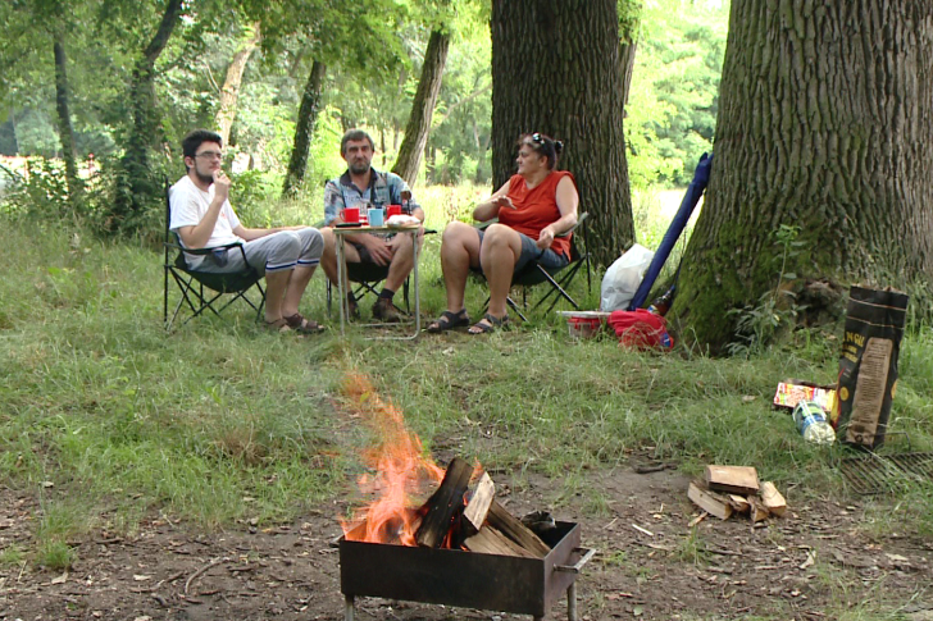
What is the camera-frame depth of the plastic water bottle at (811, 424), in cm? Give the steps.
Opposite edges: (801, 399), (822, 444)
Actual span across the line of sight ≈ 20.0 cm
Apparent span = √((822 − 801)² + (444 − 399)²) = 50 px
Focal length ≈ 1030 px
Distance from the camera = focal length × actual span ÷ apparent span = 1030 × 20.0 ÷ 50 = 412.0 cm
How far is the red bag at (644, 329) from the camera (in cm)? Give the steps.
Opposite edges: (607, 323), (665, 322)
Actual span across the line of sight ≈ 31.6 cm
Apparent span = √((665 − 607)² + (323 − 322)²) = 58 px
Distance from the camera = focal length × actual span ÷ apparent span = 1030 × 31.6 ÷ 58 = 561.2 cm
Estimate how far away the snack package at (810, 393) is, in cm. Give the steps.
Opposite edges: (775, 390), (833, 404)
Actual span across the line of sight ≈ 25.9 cm
Apparent span = √((833 − 775)² + (404 − 390)²) = 60 px
Distance from the camera = focal length × actual span ÷ apparent span = 1030 × 25.9 ÷ 60 = 444.6 cm
